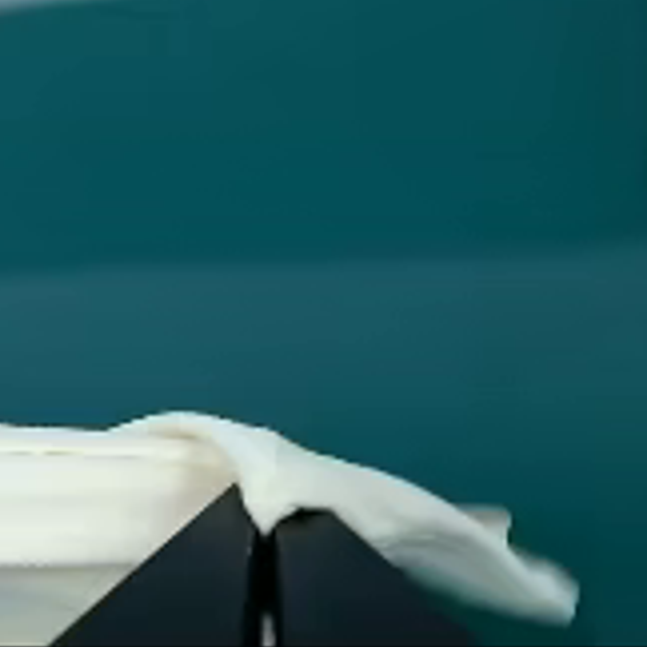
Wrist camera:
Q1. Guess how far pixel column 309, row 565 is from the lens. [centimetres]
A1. It's about 12.7 centimetres away.

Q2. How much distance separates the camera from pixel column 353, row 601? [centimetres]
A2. The depth is 11.4 centimetres.

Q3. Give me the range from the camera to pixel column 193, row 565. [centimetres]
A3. That's 12.3 centimetres.

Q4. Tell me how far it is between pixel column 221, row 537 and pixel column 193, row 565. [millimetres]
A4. Best guess: 11 millimetres.

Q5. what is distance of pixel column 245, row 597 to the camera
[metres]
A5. Depth: 0.119 metres.

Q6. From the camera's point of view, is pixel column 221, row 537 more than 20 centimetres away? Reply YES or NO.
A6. NO

